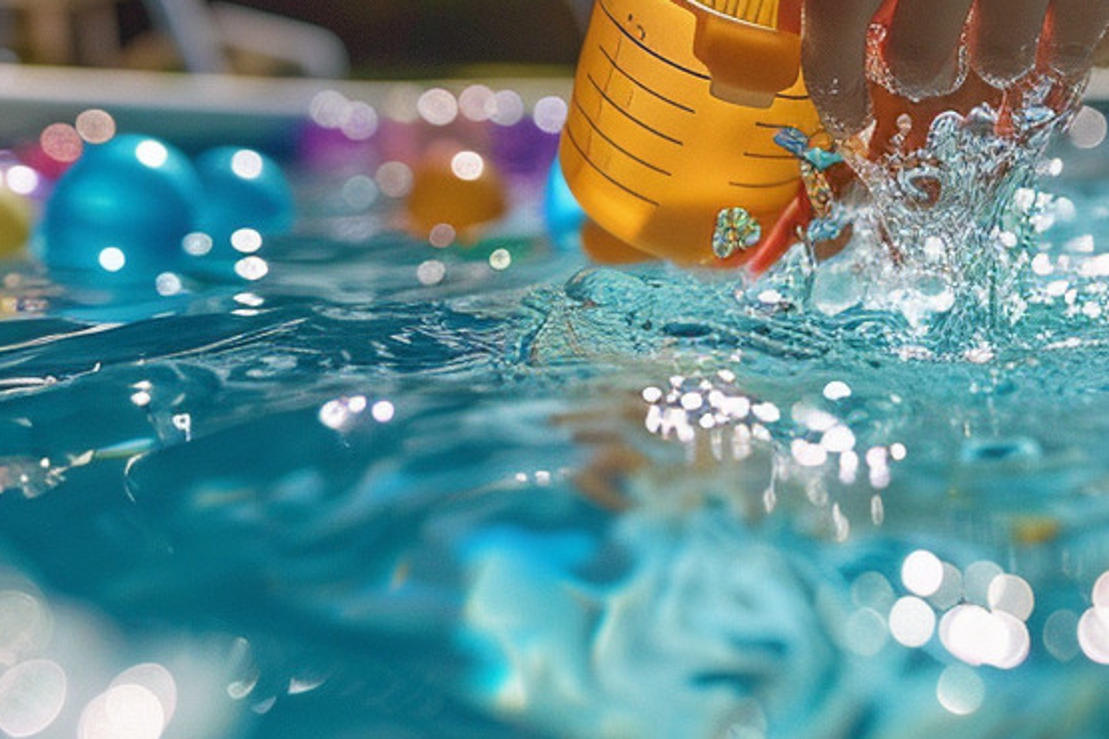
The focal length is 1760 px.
The floating ball at pixel (x=122, y=208) has a width of 0.068m.
From the lens, the yellow toy bucket is about 0.492m away.
